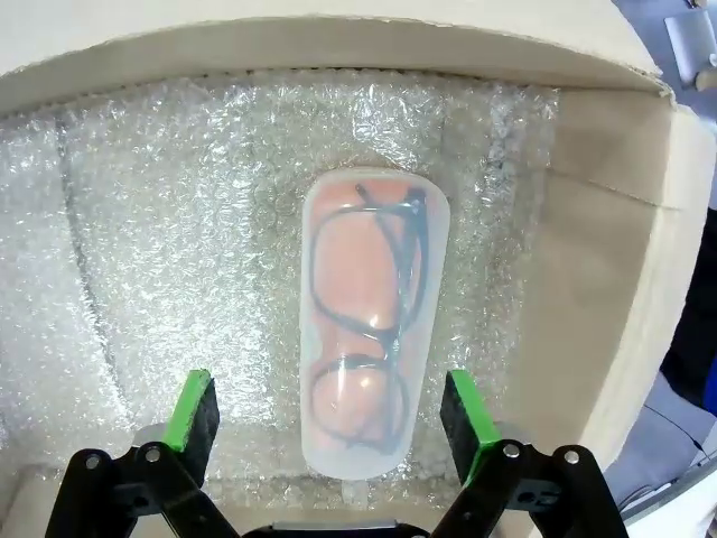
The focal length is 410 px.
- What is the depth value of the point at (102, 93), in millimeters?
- About 140 mm
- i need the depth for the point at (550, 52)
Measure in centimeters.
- About 8.7 cm
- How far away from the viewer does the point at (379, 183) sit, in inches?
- About 6.5 in
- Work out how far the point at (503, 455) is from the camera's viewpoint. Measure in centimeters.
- About 9.1 cm
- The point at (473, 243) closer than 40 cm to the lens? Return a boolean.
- True
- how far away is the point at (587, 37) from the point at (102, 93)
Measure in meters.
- About 0.184 m
